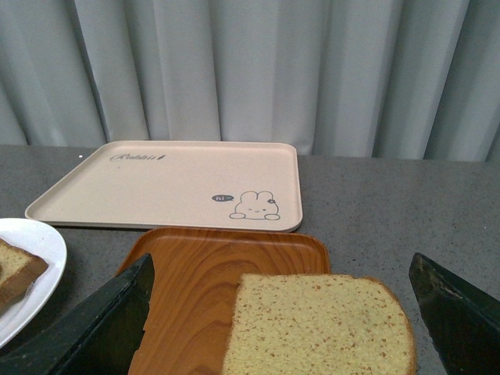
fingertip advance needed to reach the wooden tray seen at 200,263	0.189 m.
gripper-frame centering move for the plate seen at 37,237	Left by 0.254 m; down by 0.154 m.
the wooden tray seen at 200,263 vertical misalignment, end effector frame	Down by 0.179 m.
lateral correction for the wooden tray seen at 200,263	Left.
